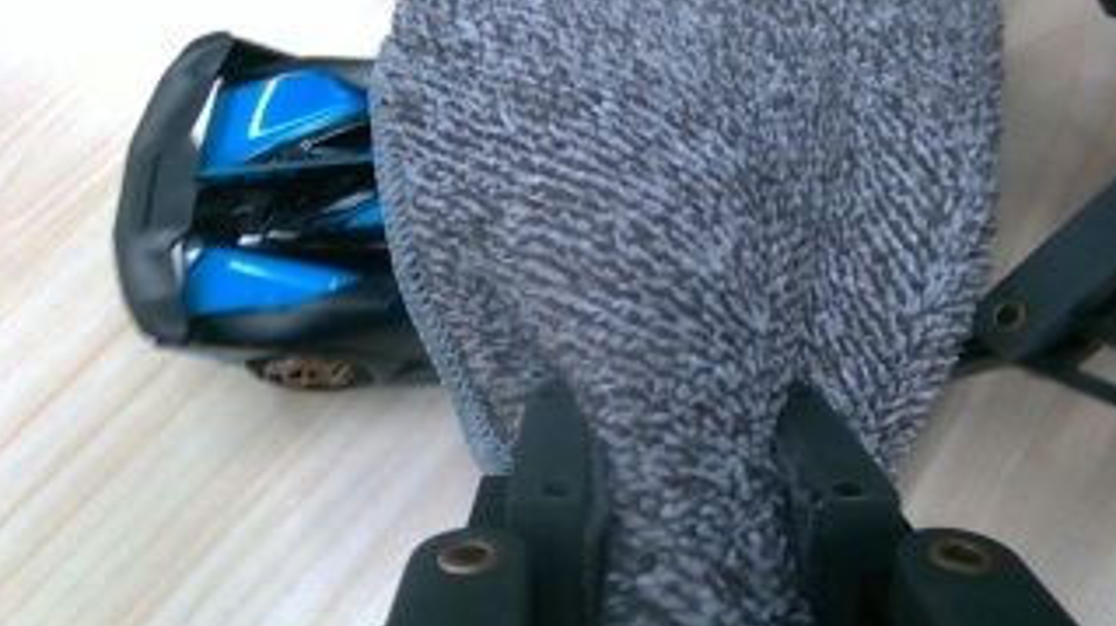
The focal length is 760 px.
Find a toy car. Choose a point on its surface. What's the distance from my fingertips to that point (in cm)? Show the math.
Where the fingertips would meet: at (659, 438), depth ≈ 11.4 cm
Toy car: at (253, 250), depth ≈ 14.5 cm
Ahead = object depth - fingertip depth = 14.5 - 11.4 = 3.1 cm
Right of the fingertips ≈ -7.5 cm
Down from the fingertips ≈ -3.4 cm
Straight-line distance = √(ahead² + right² + down²) = √(3.1² + (-7.5)² + (-3.4)²) = 8.8 cm
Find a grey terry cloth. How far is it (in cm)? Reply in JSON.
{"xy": [683, 145], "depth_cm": 9.7}
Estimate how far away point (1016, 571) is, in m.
0.068
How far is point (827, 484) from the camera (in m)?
0.076
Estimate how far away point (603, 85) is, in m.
0.103
